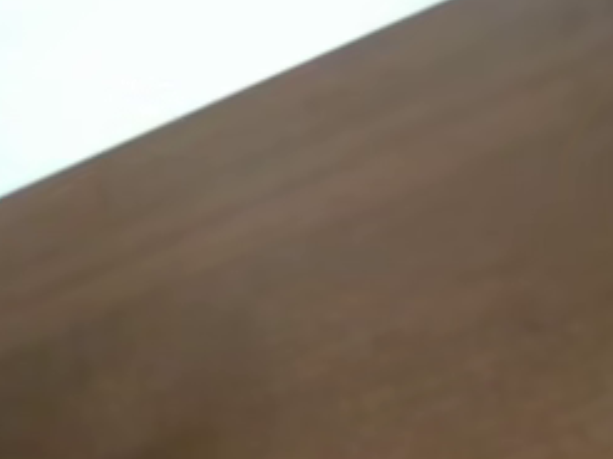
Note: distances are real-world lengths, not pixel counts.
As the crow flies, pixel x=115, y=380 to pixel x=16, y=408 is 7.4 centimetres.
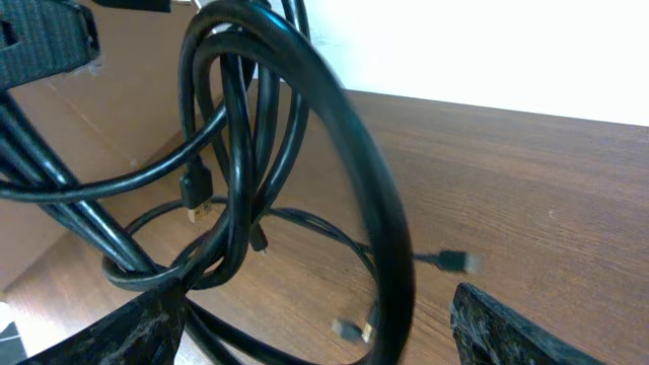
As the crow flies, pixel x=292, y=341 to pixel x=291, y=232 is 17.9 centimetres.
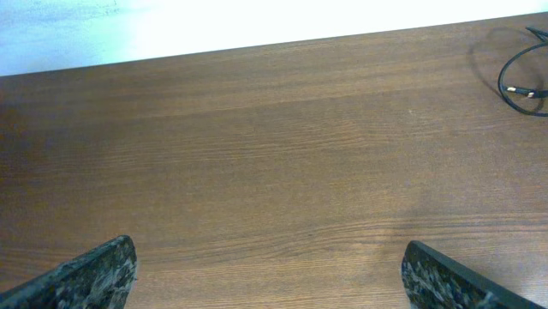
As the crow flies, pixel x=239, y=148 to pixel x=116, y=213 is 24.2 centimetres.
